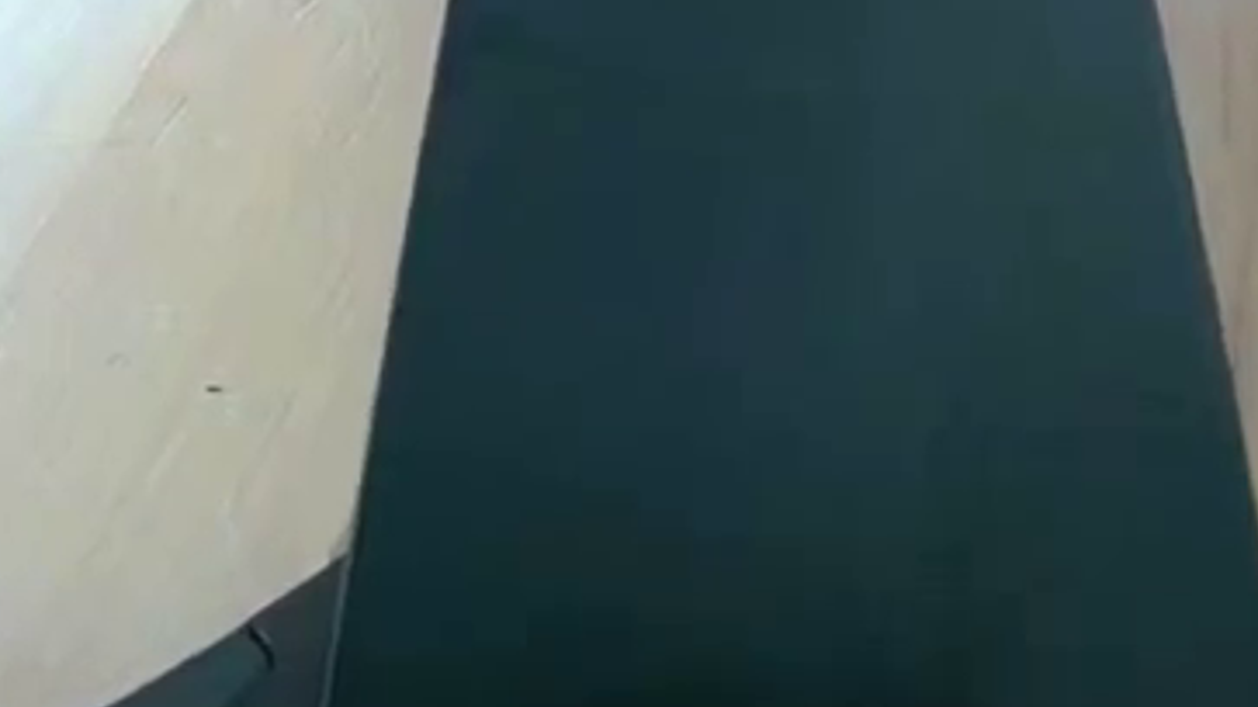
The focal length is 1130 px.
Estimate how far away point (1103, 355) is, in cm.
7.3
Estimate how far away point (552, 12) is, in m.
0.083
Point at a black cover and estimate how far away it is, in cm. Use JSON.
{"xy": [812, 587], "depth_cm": 6.6}
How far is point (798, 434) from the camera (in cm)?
7.0
